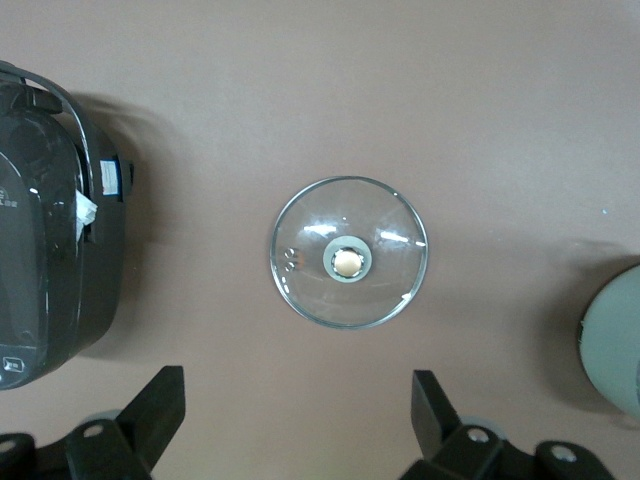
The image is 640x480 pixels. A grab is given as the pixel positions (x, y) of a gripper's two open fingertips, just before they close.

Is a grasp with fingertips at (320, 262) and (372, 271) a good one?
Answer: Yes

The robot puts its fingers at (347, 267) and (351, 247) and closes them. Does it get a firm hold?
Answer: No

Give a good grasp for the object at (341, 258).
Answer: [[332, 280], [366, 238]]

